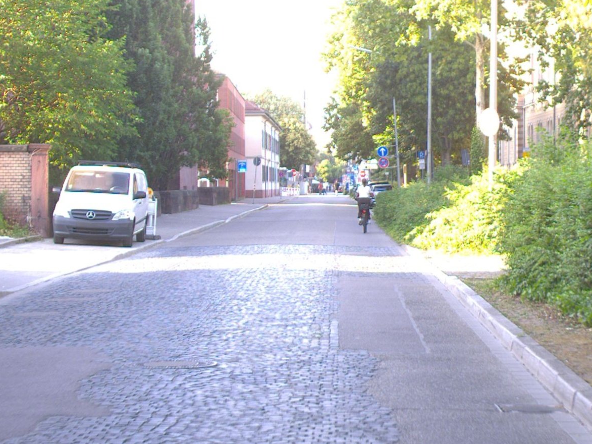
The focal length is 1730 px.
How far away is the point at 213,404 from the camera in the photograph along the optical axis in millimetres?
12947

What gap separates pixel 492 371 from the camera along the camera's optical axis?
50.8 feet

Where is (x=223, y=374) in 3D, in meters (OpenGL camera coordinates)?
(-0.61, -1.27, -14.55)

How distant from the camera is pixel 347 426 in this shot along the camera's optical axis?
38.6 feet

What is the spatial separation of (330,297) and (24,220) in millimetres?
20074

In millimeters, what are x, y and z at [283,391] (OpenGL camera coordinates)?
(-98, -1335, -13768)

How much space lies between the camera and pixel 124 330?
1941 centimetres

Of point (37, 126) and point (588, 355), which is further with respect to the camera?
point (37, 126)

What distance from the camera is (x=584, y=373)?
46.9 ft

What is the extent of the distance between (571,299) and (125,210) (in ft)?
71.4

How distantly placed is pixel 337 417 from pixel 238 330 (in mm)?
7092

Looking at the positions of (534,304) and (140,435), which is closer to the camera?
(140,435)

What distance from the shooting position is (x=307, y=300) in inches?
946

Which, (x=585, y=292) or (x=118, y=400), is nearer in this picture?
(x=118, y=400)

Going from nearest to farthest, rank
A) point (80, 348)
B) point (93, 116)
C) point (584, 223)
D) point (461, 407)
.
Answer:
point (461, 407) < point (80, 348) < point (584, 223) < point (93, 116)

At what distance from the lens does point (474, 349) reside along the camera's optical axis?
17.3m

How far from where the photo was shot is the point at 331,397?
13.3m

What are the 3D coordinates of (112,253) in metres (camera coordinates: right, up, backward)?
(-4.11, -0.69, -38.86)

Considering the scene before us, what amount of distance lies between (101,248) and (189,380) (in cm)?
2748

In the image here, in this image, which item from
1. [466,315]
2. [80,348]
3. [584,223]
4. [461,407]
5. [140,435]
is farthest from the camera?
[466,315]

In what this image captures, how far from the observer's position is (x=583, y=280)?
63.9 feet

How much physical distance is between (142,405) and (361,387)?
7.23 ft

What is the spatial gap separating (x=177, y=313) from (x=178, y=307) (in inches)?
31.6
